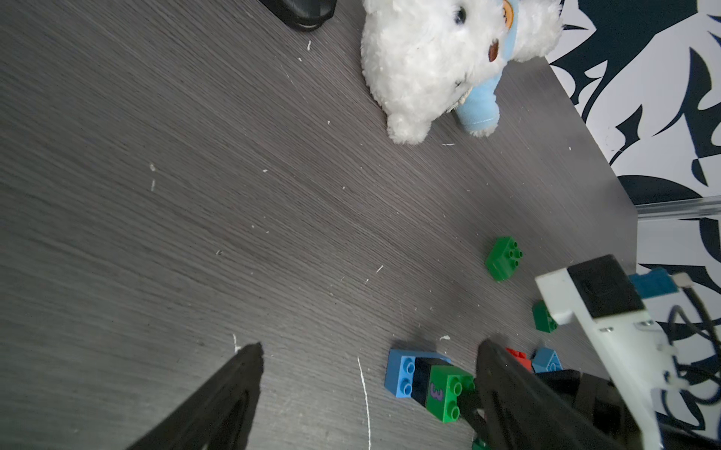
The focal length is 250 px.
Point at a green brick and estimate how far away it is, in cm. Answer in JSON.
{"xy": [504, 258], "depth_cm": 31.9}
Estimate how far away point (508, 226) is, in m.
0.362
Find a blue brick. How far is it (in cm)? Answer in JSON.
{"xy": [401, 358], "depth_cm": 22.2}
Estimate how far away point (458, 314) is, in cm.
29.1
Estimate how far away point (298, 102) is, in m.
0.219
